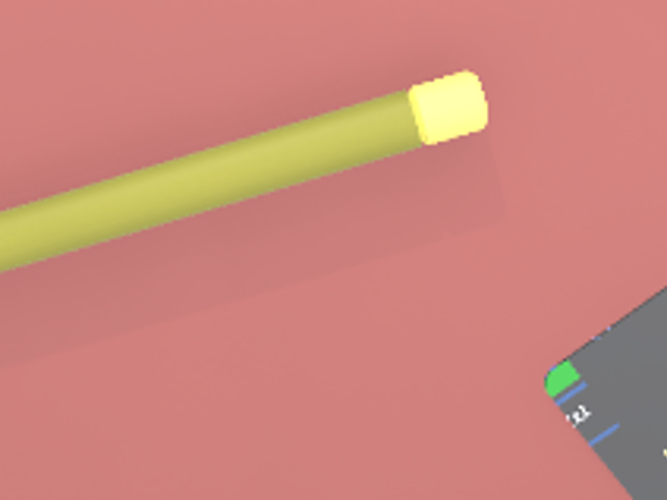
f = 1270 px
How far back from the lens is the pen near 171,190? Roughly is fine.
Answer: 18 centimeters
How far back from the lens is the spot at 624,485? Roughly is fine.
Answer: 21 centimeters
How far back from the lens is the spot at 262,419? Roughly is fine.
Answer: 20 centimeters
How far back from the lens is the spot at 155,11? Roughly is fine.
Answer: 18 centimeters
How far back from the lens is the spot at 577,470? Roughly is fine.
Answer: 21 centimeters
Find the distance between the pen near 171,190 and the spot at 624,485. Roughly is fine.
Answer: 9 centimeters
